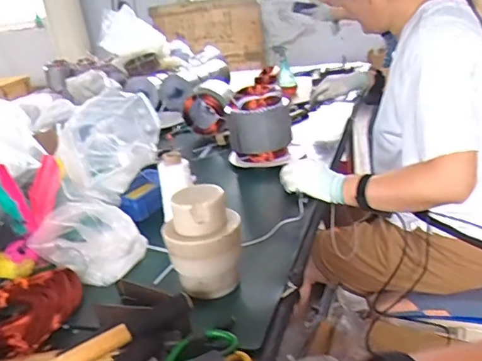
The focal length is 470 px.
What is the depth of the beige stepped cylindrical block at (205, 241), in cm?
69.1
